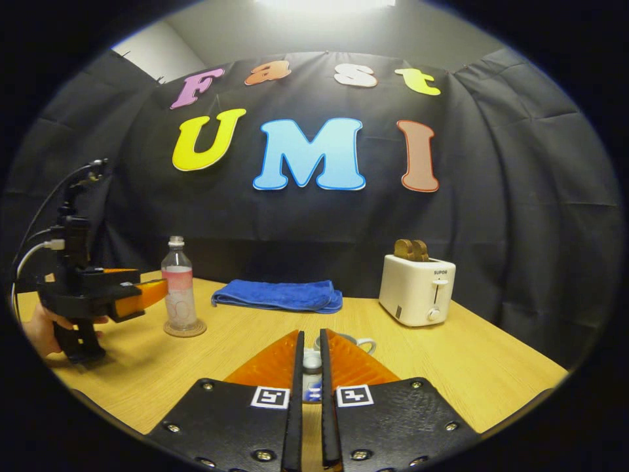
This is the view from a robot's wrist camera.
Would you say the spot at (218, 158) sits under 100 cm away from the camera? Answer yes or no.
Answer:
yes
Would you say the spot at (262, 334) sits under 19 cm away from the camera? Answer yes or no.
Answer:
no
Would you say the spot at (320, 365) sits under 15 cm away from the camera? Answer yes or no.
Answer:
yes
